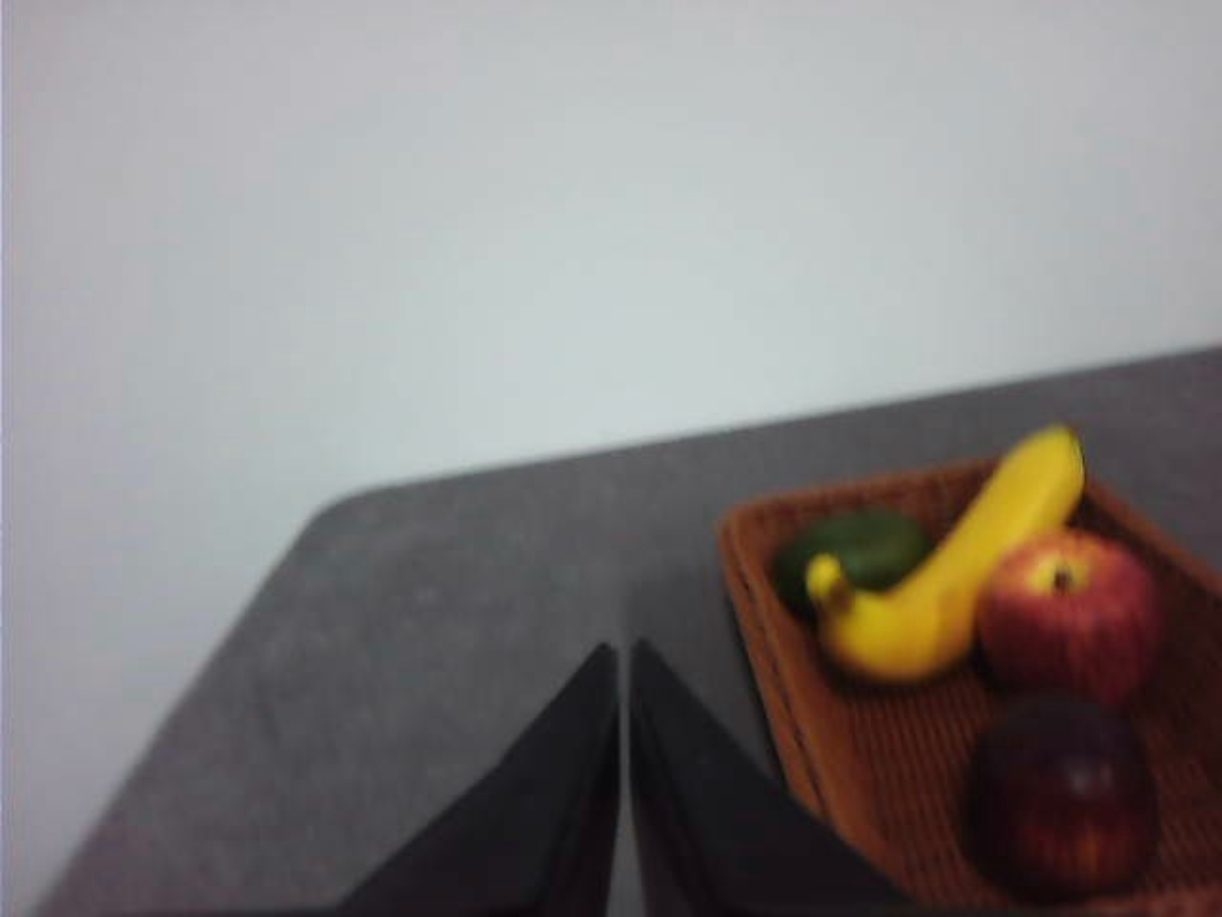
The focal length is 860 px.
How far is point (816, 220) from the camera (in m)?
0.703
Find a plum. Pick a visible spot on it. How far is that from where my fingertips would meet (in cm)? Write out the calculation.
Where the fingertips would meet: at (632, 668), depth ≈ 12.3 cm
Plum: at (1064, 797), depth ≈ 26.9 cm
Ahead = object depth - fingertip depth = 26.9 - 12.3 = 14.6 cm
Right of the fingertips ≈ 13.4 cm
Down from the fingertips ≈ 7.5 cm
Distance = √(ahead² + right² + down²) = √(14.6² + 13.4² + 7.5²) = 21.2 cm
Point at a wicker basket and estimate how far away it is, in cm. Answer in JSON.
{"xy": [860, 763], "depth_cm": 36.1}
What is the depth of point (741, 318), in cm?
73.1
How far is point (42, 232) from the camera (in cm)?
66.5
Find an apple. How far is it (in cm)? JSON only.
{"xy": [1072, 618], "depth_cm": 33.5}
